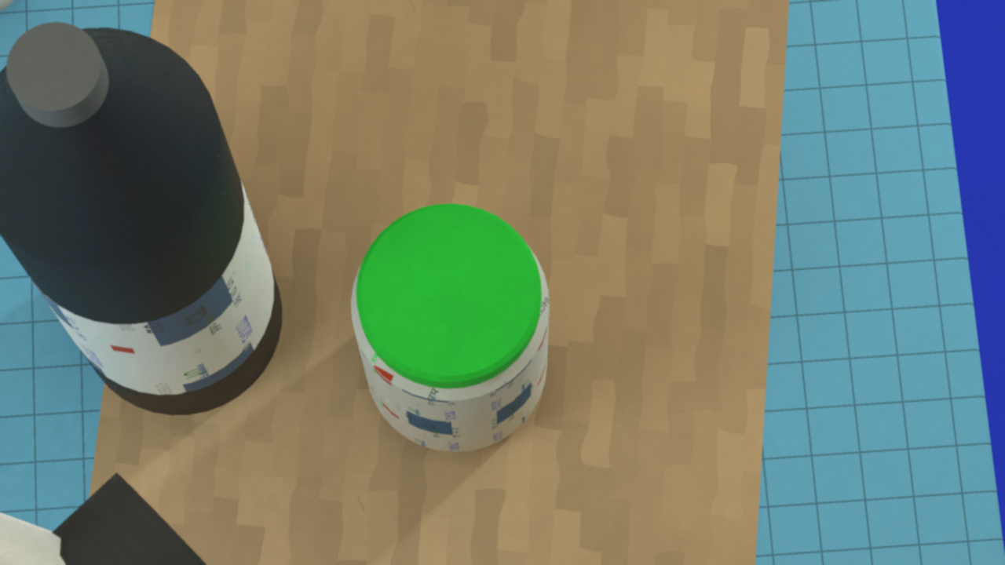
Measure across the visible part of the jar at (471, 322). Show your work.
Real size ~ 7.6 cm
Endpoints: (359, 350), (548, 303)
Size in the image = sqrt((548 - 359)**2 + (350 - 303)**2) = 195 px
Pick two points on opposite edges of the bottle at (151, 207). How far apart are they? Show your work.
Real size ~ 8.7 cm
Endpoints: (15, 256), (239, 176)
Size in the image = sqrt((239 - 15)**2 + (256 - 176)**2) = 238 px
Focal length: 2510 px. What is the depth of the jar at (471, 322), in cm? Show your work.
Distance = focal length * real size / size in the image = 2510 * 7.6 / 195 = 97.8 cm
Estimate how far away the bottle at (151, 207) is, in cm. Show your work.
Distance = focal length * real size / size in the image = 2510 * 8.7 / 238 = 91.8 cm
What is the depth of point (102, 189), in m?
0.834
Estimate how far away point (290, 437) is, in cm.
108.0
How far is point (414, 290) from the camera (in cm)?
96.8
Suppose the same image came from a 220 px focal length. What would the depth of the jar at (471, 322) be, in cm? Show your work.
Distance = focal length * real size / size in the image = 220 * 7.6 / 195 = 8.6 cm
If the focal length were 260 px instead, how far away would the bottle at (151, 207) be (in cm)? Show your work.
Distance = focal length * real size / size in the image = 260 * 8.7 / 238 = 9.5 cm
